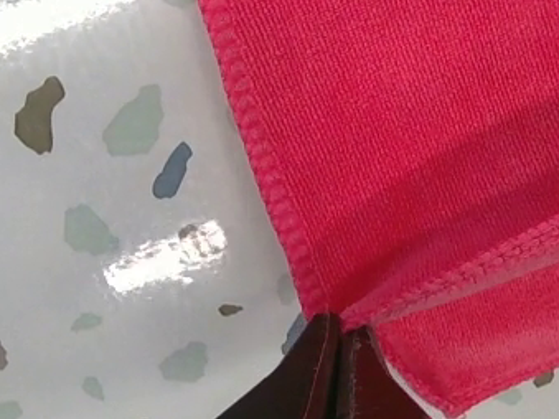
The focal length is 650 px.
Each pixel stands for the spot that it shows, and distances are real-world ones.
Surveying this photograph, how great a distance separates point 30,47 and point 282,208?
7.1 centimetres

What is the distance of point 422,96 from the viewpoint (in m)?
0.157

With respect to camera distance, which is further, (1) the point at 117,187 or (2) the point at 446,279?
(1) the point at 117,187

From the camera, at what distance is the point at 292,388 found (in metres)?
0.098

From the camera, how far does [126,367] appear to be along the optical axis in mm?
190

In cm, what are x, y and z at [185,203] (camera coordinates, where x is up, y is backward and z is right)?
(0.1, -17.4, -2.4)

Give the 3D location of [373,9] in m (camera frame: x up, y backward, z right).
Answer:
(0.048, -0.152, 0.022)

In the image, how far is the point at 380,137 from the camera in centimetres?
16.0

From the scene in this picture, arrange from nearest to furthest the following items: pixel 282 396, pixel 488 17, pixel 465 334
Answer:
pixel 282 396 → pixel 488 17 → pixel 465 334

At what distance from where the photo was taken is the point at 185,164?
17.0cm

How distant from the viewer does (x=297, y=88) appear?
0.519ft

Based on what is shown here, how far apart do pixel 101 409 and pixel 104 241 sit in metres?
0.053

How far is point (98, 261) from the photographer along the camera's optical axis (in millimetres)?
180

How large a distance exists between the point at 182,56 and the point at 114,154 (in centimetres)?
3.0

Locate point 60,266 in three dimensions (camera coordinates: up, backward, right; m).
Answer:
(-0.015, -0.180, -0.057)

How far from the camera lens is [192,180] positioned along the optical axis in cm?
17.2

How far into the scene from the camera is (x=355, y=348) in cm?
11.6

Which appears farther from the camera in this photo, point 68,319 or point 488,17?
point 68,319

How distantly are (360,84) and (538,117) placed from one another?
4.6 centimetres

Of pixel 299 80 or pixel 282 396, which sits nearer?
pixel 282 396

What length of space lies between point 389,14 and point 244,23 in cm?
3.4

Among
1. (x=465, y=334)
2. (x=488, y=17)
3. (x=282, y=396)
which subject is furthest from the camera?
(x=465, y=334)
